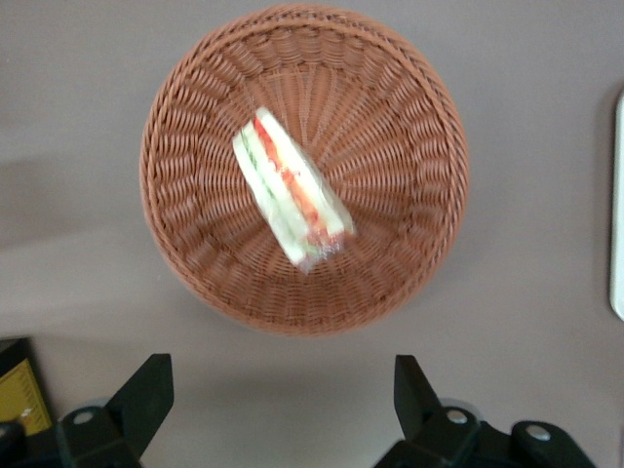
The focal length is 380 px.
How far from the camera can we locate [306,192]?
286mm

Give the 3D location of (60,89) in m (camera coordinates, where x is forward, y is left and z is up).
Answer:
(0.370, 0.250, 0.148)

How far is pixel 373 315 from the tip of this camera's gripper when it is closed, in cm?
21.3

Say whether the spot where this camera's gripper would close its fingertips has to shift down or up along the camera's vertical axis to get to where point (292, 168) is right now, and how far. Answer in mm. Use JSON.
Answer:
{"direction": "up", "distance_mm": 108}

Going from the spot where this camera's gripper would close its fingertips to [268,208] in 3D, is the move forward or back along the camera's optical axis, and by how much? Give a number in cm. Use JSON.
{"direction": "forward", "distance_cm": 13.2}

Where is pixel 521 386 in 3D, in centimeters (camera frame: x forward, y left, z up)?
(45.0, -24.7, -17.7)

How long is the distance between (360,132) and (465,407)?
1.152ft

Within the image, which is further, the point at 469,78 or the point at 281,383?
the point at 281,383

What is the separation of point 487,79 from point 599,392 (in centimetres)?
39.0

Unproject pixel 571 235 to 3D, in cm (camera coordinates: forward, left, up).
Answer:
(40.2, -27.5, 0.4)

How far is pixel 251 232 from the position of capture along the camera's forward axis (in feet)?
1.285

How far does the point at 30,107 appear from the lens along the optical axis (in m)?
0.374

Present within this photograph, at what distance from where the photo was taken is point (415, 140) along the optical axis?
361 mm

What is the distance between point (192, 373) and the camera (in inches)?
17.76

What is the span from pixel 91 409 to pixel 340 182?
0.302 m

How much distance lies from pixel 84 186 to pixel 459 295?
422 mm

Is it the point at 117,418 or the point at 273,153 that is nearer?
the point at 117,418

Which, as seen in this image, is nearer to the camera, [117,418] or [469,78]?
[117,418]

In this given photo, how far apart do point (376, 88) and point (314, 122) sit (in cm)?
6.6

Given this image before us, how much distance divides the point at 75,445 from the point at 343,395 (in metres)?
0.400

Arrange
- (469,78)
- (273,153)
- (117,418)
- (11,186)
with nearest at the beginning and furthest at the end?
1. (117,418)
2. (273,153)
3. (469,78)
4. (11,186)

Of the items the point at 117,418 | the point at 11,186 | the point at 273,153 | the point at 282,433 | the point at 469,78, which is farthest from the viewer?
the point at 282,433

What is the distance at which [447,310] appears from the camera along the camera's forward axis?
426mm

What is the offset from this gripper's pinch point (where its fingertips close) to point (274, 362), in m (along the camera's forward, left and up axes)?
(0.282, 0.035, -0.093)

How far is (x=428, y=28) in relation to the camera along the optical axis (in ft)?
1.157

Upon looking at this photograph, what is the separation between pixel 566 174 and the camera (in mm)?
385

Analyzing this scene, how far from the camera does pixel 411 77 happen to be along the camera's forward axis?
0.315 meters
